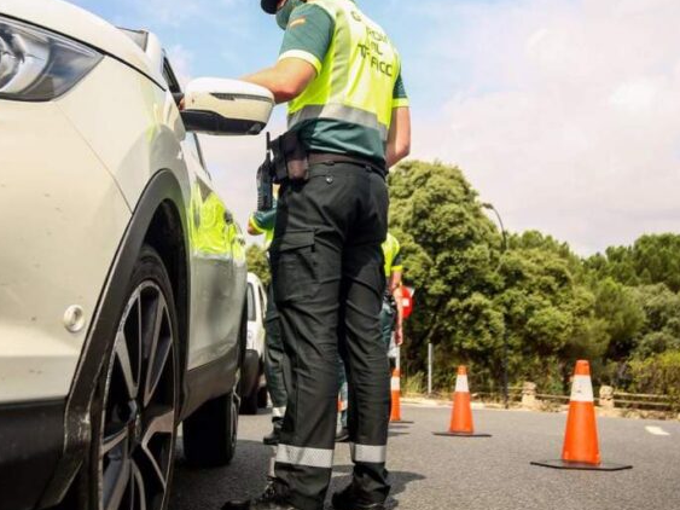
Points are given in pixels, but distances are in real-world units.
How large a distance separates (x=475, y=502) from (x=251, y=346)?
4.89m

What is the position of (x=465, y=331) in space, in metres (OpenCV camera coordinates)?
(4.78, 2.91, 35.21)

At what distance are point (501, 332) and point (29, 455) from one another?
34250 millimetres

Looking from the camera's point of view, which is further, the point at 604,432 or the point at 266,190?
the point at 604,432

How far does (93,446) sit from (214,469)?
301 cm

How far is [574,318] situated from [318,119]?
3752cm

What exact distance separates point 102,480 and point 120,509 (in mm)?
188

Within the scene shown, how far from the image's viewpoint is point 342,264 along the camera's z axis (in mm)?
3492

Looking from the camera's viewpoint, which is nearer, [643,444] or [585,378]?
[585,378]

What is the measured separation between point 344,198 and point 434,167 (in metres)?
34.0

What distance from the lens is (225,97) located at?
2519 mm

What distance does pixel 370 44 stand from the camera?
360cm

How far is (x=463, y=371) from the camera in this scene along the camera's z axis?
8.91 metres

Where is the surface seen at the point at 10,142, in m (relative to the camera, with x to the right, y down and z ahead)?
(-0.57, -0.20, 1.60)

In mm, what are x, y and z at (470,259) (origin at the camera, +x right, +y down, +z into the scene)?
(4953, 155, 35077)

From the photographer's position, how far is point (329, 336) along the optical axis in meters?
3.28

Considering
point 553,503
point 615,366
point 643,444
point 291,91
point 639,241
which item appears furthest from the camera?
point 639,241

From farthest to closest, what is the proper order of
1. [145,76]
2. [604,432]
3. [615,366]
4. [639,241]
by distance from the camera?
[639,241], [615,366], [604,432], [145,76]

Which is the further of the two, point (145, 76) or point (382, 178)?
point (382, 178)

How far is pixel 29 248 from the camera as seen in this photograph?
5.24 ft

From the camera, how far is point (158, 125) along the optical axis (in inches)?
88.8

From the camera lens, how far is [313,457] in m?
3.16

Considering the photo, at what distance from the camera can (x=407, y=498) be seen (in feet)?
13.1
